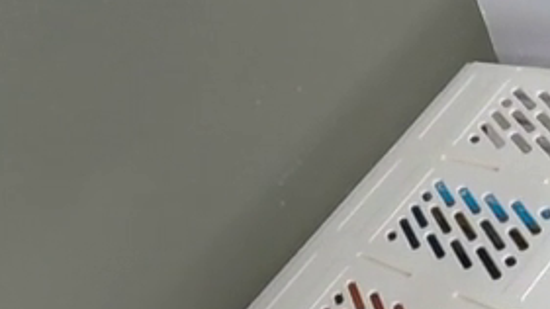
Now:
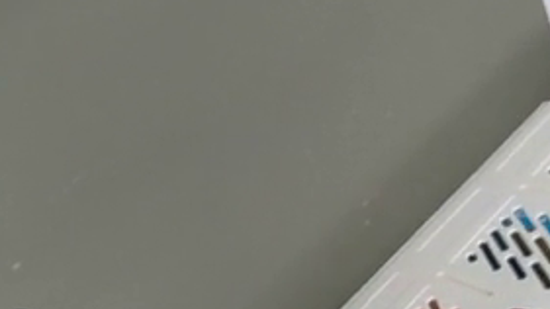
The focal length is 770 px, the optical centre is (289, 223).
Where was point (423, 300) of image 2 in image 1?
[342, 283]
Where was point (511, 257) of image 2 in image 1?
[431, 234]
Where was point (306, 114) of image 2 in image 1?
[208, 94]
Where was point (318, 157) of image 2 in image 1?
[224, 138]
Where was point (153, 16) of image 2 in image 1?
out of view
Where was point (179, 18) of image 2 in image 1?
out of view
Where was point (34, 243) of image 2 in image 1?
out of view
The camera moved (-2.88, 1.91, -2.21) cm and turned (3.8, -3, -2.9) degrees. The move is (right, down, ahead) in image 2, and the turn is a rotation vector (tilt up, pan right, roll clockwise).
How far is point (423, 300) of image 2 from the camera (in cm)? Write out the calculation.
In image 1: (342, 283)
Lens distortion: small
With the camera's turn undone = (342, 283) rotated by (-3.8, 3, 2.9) degrees = (379, 339)
Disparity in x = 379 - 423 = -44 px
Pixels from centre = 379 - 289 = 90 px
Depth = (focal length * move right - pixels from centre * move ahead) / disparity = (770 * (-2.88) - 90 * (-2.21)) / (-44) = (-2217.6 - (-198.9)) / (-44) = -2018.7 / (-44) = 45.9 cm
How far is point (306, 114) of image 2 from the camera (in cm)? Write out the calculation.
In image 1: (208, 94)
Lens distortion: small
With the camera's turn undone = (208, 94) rotated by (-3.8, 3, 2.9) degrees = (254, 144)
Disparity in x = 254 - 306 = -52 px
Pixels from centre = 254 - 289 = -35 px
Depth = (focal length * move right - pixels from centre * move ahead) / disparity = (770 * (-2.88) - (-35) * (-2.21)) / (-52) = (-2217.6 - 77.35) / (-52) = -2294.95 / (-52) = 44.1 cm
